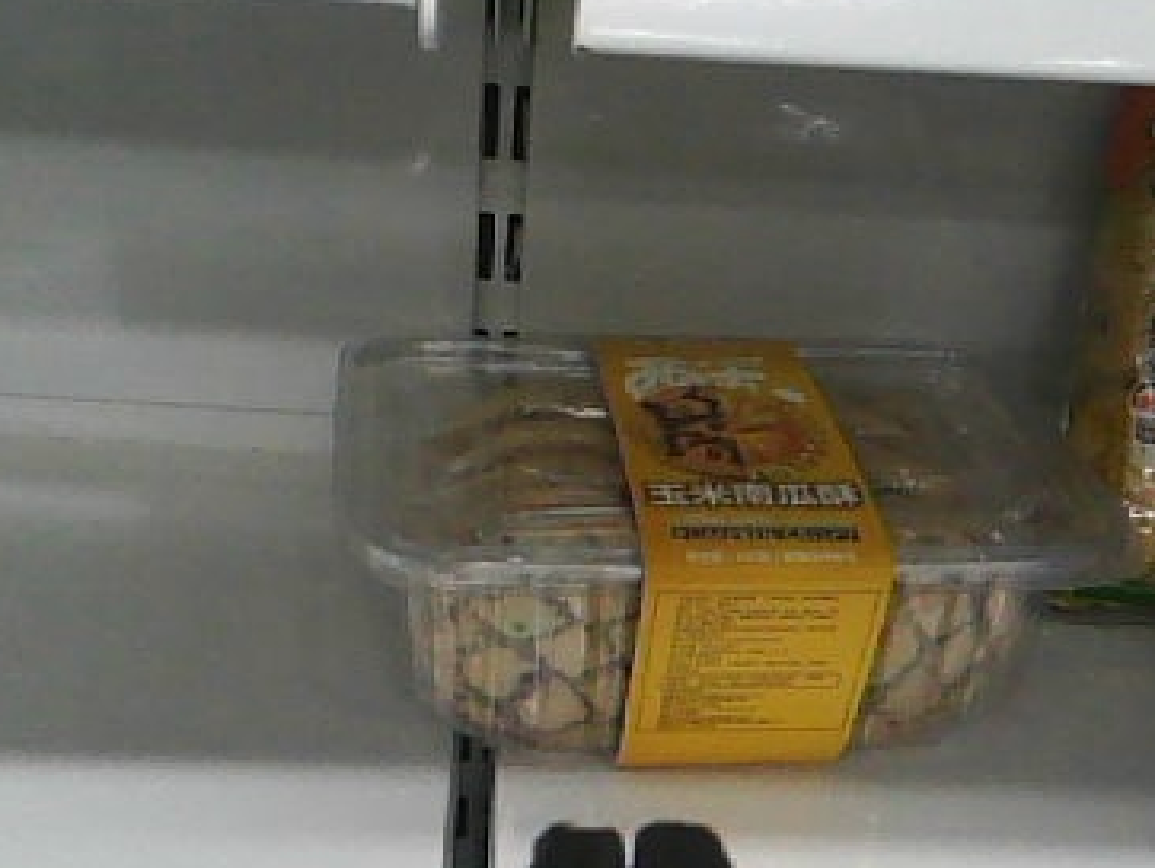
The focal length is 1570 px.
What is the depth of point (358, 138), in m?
0.592
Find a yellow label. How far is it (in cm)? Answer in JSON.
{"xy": [767, 547], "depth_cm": 44.7}
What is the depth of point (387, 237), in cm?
61.3
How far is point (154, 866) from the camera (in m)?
0.451
